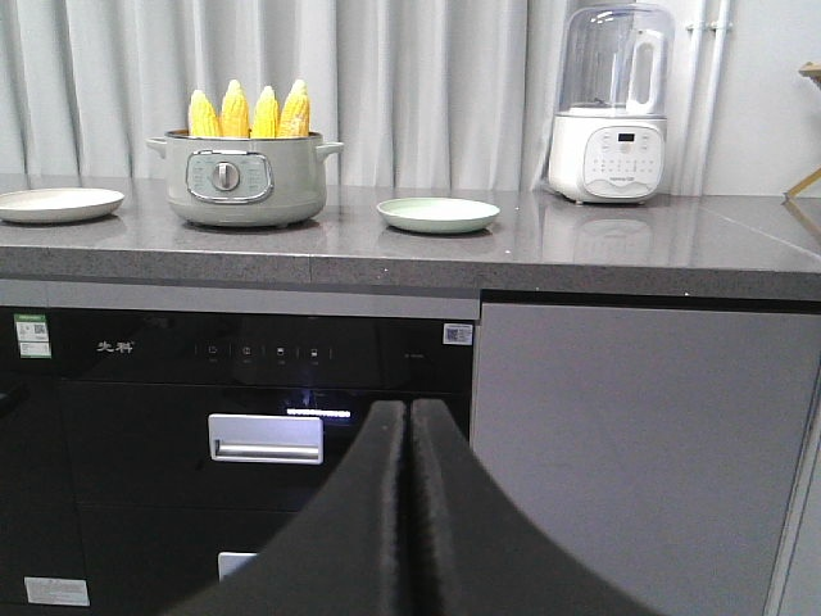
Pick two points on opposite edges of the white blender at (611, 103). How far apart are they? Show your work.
Real size: about 21.8 cm
Opposite edges: (557, 100), (663, 107)
Size in the image = sqrt((663 - 557)^2 + (107 - 100)^2) = 106 px
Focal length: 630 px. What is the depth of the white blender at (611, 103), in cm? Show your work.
Distance = focal length * real size / size in the image = 630 * 21.8 / 106 = 129.6 cm
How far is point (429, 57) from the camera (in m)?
1.332
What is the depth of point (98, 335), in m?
0.876
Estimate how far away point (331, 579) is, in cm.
6.4
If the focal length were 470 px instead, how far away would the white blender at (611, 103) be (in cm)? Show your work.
Distance = focal length * real size / size in the image = 470 * 21.8 / 106 = 96.7 cm
